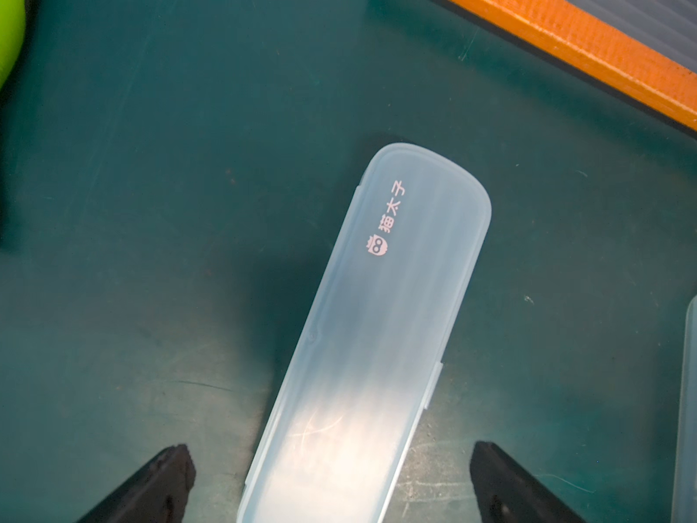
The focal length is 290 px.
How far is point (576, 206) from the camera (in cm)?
18.1
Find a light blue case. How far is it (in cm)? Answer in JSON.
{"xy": [364, 369], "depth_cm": 16.5}
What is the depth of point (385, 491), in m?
0.17
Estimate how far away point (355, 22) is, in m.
0.16
